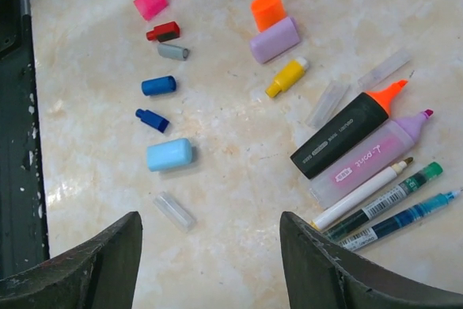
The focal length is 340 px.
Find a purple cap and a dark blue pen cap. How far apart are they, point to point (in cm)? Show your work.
Purple cap: at (279, 37), depth: about 28.6 cm
Dark blue pen cap: at (156, 86), depth: about 32.4 cm
Difference across the image: about 11.5 cm
Depth difference = 32.4 - 28.6 = 3.8 cm
Distance = sqrt(difference across the image^2 + depth difference^2) = sqrt(11.5^2 + 3.8^2) = 12.1 cm
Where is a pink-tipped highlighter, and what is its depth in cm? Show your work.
Location: (386, 144)
Edge pixels: (316, 197), (431, 110)
Apparent size = sqrt((431 - 316)^2 + (197 - 110)^2) = 144 px
Actual size: about 10.1 cm
Distance from the camera = focal length * actual size / apparent size = 340 * 10.1 / 144 = 23.8 cm
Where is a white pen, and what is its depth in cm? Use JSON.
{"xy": [391, 172], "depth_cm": 24.0}
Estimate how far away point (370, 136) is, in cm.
24.8
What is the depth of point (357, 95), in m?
0.269
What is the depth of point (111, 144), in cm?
34.5
